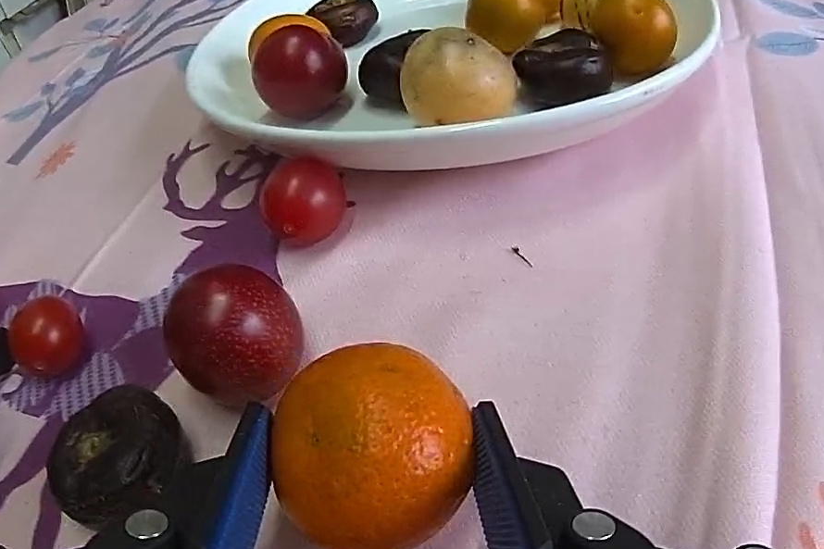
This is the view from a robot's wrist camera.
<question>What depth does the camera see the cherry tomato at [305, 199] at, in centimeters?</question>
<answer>Approximately 18.5 cm.</answer>
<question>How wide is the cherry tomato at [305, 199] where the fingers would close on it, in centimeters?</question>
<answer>Just about 2.9 cm.</answer>
